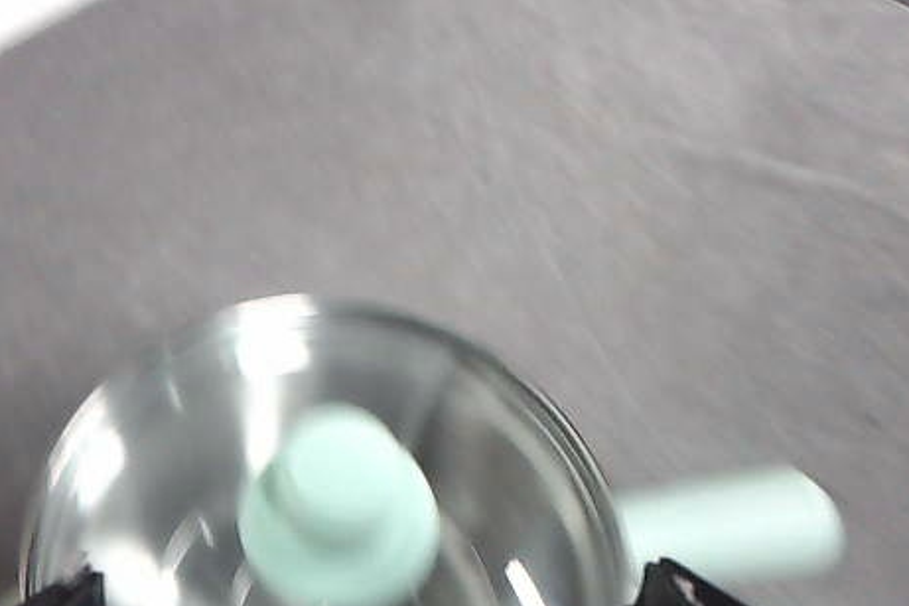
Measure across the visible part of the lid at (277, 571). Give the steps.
Physical size: about 15.5 cm
Endpoints: (22, 571), (618, 571)
Size in the image = 618 - 22 = 596 px
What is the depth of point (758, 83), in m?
0.606
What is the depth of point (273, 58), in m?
0.581
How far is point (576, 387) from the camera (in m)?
0.454
